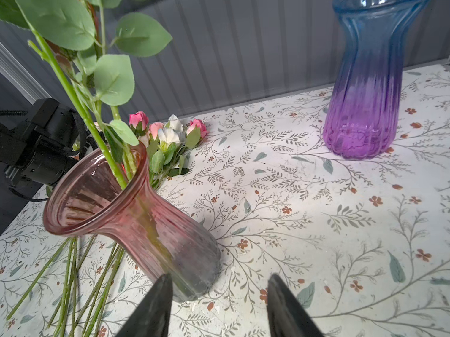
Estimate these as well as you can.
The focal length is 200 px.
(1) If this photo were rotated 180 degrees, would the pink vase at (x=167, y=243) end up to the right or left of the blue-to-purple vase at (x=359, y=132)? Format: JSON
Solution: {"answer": "right"}
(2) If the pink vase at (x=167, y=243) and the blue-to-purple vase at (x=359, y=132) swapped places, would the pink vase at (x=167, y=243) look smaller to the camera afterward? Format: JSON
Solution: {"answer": "yes"}
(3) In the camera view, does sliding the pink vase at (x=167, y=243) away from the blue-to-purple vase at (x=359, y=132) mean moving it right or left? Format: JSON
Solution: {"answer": "left"}
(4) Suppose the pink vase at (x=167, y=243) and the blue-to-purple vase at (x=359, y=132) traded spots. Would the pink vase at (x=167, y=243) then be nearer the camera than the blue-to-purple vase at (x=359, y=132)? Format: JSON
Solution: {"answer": "no"}
